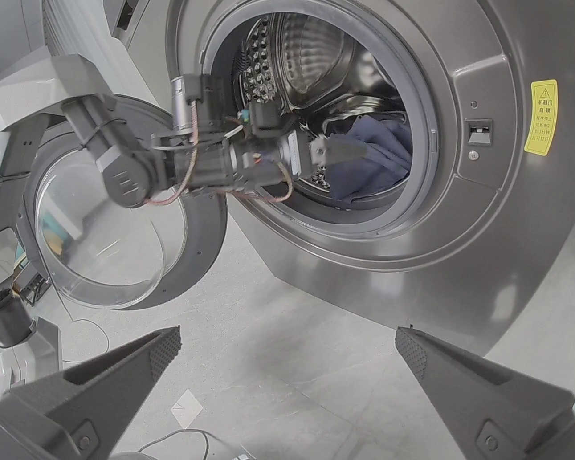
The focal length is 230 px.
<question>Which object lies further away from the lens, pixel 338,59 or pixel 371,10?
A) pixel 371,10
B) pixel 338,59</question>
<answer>B</answer>
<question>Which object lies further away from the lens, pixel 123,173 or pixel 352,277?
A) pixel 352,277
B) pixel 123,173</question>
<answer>A</answer>
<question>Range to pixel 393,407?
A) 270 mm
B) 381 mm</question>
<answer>B</answer>
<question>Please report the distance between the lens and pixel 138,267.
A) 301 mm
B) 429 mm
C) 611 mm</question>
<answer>B</answer>
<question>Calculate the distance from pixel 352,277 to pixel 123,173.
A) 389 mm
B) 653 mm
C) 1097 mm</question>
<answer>A</answer>
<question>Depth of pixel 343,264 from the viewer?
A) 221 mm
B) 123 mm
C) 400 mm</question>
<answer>C</answer>
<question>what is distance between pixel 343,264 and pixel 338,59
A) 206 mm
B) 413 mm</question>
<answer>B</answer>
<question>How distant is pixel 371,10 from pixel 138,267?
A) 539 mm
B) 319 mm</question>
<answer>A</answer>
